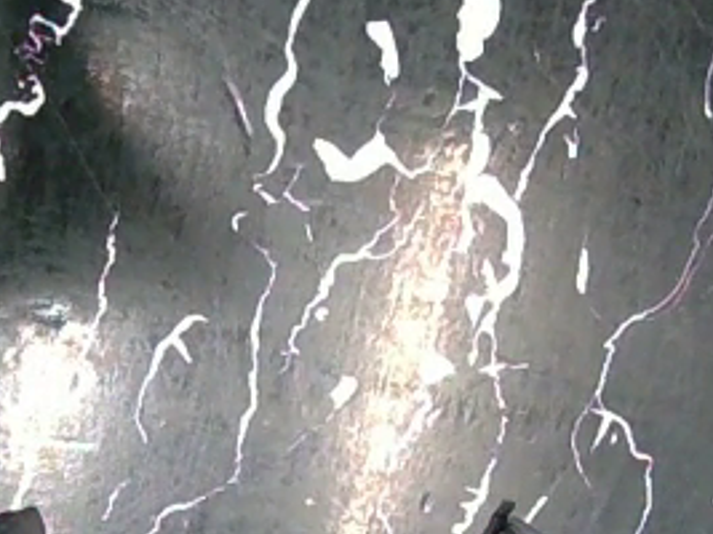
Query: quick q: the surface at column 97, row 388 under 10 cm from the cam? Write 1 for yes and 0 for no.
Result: 0
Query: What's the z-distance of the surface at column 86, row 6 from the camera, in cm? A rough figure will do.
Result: It's about 17 cm away.
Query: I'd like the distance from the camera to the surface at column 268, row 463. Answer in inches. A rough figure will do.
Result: Roughly 8 in.
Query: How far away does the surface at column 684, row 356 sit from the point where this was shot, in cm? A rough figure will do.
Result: Roughly 25 cm.
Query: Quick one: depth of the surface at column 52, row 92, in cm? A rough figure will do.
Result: Somewhere near 18 cm.
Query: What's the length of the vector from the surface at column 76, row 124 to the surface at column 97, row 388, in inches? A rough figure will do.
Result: 2 in
